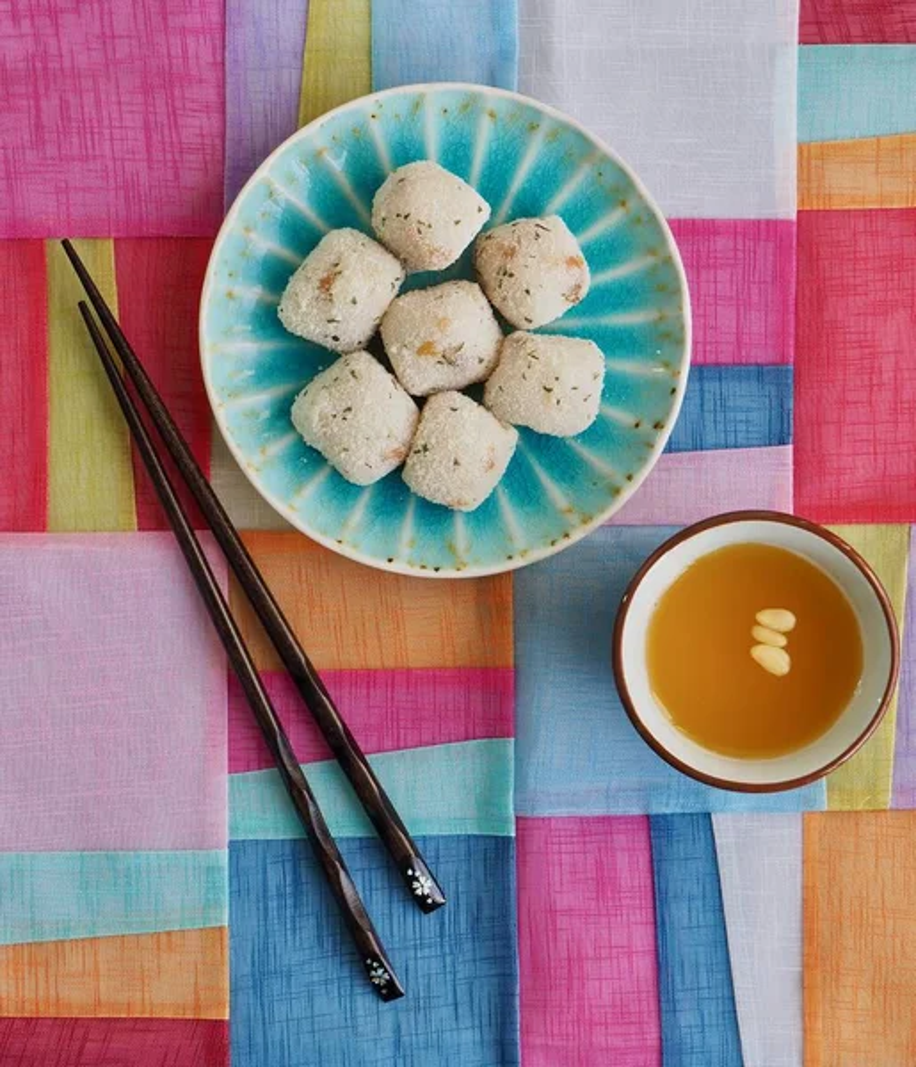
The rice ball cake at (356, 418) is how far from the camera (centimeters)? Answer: Approximately 49.3 cm.
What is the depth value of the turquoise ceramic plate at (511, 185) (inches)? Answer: Approximately 20.1 in.
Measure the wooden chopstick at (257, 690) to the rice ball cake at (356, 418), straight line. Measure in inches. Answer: Approximately 3.7 in.
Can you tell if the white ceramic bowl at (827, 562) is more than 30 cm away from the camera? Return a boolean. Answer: True
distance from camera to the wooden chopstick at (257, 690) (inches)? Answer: Approximately 20.7 in.
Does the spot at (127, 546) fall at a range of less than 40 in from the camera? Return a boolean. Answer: True
